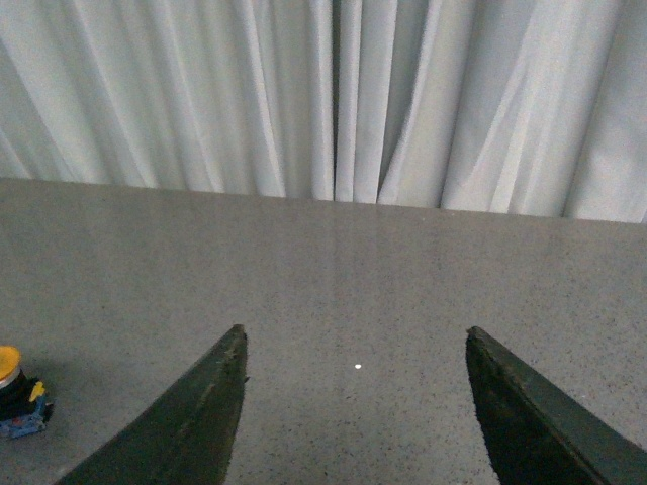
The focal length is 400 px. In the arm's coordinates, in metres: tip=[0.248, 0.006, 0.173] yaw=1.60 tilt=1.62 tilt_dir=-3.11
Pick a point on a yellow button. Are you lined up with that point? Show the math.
Yellow button: at (10, 354)
Spot straight below the gripper: below the picture
Offset right in the picture ≈ -0.264 m
Offset up in the picture ≈ 0.166 m
Picture right, in the arm's axes = (cos(yaw), sin(yaw)) = (cos(1.60), sin(1.60)) = (-0.029, 1.000)
Picture up, in the arm's axes = (-sin(yaw), cos(yaw)) = (-1.000, -0.029)
Move = offset right · picture right + offset up · picture up = -0.264 · (-0.029, 1.000) + 0.166 · (-1.000, -0.029) = (-0.158, -0.269) m
Target = tip + move = (0.248, 0.006) + (-0.158, -0.269) = (0.090, -0.263) m
Distance to move = √((-0.158)² + (-0.269)²) = 0.312 m
Lined up (within 0.02 m)? 0.312 ≥ 0.02, so no
